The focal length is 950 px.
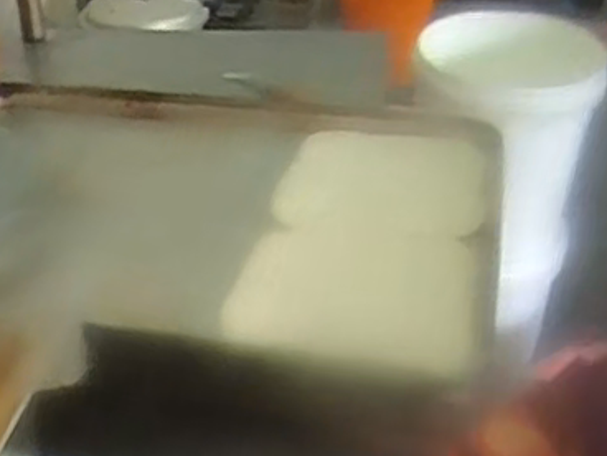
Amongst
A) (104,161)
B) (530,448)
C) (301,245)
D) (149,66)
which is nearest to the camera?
(530,448)

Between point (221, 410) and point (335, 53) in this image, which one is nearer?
point (221, 410)

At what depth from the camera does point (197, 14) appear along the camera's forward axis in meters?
2.23

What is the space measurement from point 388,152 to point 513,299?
0.93 meters

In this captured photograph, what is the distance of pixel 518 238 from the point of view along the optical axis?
1.77 m

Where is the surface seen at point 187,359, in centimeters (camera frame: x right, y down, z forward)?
(-9.4, 10.6, 75.7)

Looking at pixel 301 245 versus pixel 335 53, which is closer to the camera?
pixel 301 245

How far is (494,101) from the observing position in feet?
5.08

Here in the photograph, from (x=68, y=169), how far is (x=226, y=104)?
198 mm

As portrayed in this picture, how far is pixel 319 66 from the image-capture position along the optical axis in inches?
59.45

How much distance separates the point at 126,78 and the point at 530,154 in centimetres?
67.8

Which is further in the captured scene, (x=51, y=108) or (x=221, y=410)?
(x=51, y=108)

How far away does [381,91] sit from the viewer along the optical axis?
154.7 centimetres

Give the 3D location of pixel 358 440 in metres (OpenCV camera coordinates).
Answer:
(0.046, 0.181, 0.820)

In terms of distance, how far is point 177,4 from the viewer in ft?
7.09

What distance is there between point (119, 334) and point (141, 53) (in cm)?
75.8

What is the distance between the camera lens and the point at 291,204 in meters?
0.89

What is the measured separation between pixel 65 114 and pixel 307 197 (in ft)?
1.12

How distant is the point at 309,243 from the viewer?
85.9 centimetres

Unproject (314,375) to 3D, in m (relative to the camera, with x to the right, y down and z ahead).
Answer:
(0.008, 0.121, 0.782)

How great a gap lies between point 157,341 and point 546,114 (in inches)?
39.67

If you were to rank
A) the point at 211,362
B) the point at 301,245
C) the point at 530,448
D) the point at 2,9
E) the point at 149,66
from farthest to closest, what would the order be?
the point at 2,9
the point at 149,66
the point at 301,245
the point at 211,362
the point at 530,448

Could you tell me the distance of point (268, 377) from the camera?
2.554 feet
